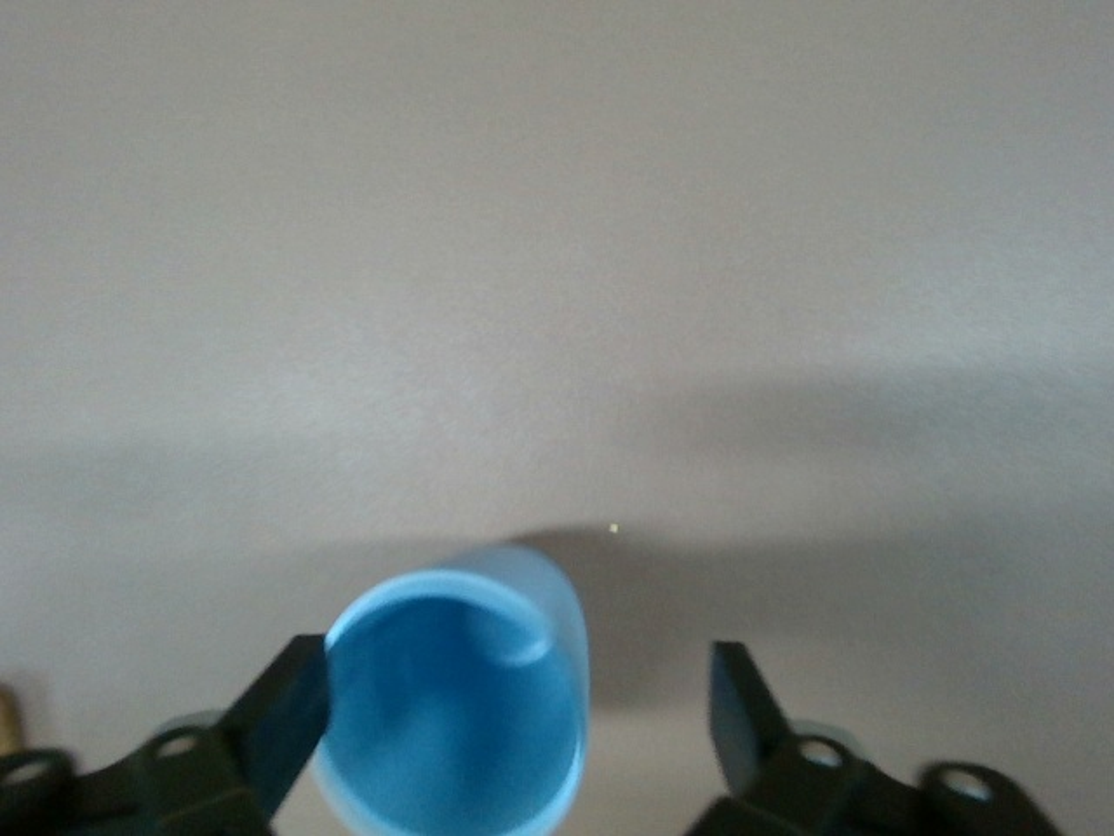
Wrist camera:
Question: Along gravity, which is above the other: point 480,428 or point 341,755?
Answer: point 341,755

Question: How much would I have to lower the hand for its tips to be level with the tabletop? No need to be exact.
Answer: 0.12 m

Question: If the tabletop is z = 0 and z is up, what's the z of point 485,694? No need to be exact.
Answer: 0.02 m

